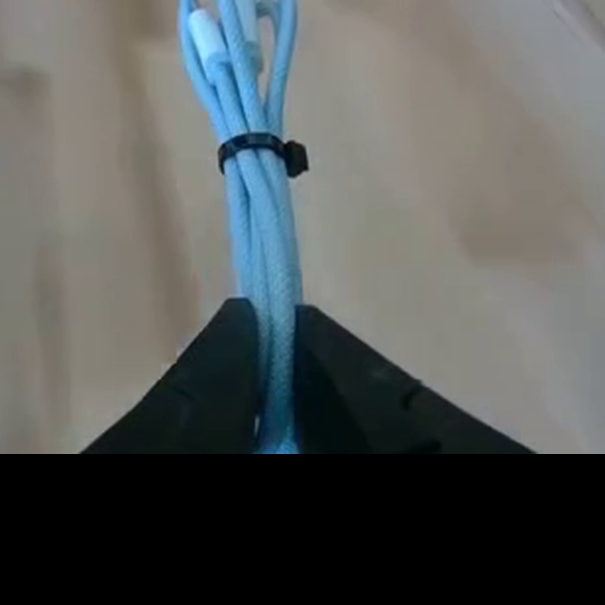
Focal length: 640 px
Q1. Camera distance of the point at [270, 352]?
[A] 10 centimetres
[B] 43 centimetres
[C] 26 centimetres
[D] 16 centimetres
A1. [A] 10 centimetres

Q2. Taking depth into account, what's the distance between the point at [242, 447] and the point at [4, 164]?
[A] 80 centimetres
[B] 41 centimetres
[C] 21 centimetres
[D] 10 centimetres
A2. [C] 21 centimetres

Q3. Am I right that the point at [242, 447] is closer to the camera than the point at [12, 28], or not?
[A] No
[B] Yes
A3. [B] Yes

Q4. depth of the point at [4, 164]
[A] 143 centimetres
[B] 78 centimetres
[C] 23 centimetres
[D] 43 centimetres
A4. [C] 23 centimetres

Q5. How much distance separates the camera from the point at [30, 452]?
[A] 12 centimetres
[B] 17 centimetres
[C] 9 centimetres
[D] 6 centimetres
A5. [B] 17 centimetres

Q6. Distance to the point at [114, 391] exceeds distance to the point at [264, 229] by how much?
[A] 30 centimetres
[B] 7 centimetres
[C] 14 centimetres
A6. [B] 7 centimetres

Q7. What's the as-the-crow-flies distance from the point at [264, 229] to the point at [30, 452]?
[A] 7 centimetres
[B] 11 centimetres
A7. [B] 11 centimetres

